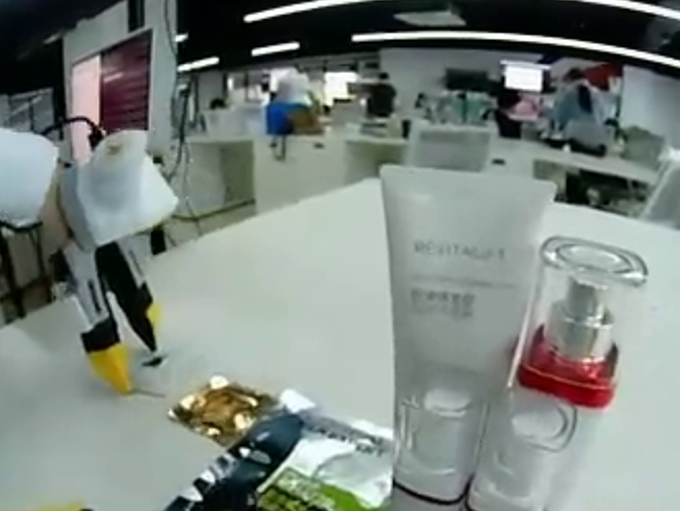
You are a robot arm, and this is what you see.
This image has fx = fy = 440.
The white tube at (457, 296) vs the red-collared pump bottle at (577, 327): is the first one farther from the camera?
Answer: Yep
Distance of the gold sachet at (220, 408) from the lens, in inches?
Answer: Maybe 12.2 inches.
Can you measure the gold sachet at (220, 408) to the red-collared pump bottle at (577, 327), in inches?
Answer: Approximately 10.5 inches.
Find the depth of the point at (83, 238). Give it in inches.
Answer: 10.9 inches.
